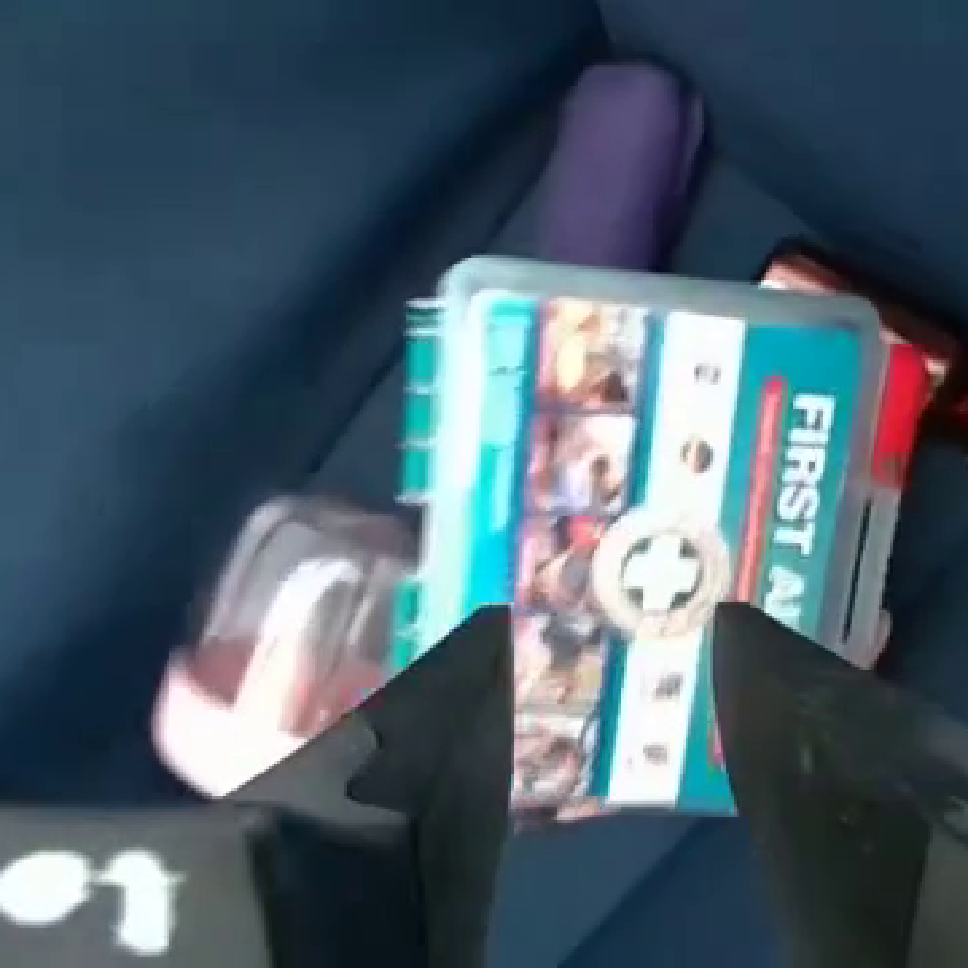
To grasp the small bottle near (966, 404), the jaws have to slide right.
To center the purple roll near (622, 146) on the tool axis, the gripper moves 1.4 centimetres to the right and 6.4 centimetres up.
With respect to the fingers, the first-aid packet near (657, 525) is located on the right.
To line up with the pink round tub near (289, 633), the gripper must shift left.
The gripper's remaining advance to be level with the pink round tub near (289, 633) is 14.4 centimetres.
The approach-axis offset between the TCP and the small bottle near (966, 404) is 15.6 centimetres.
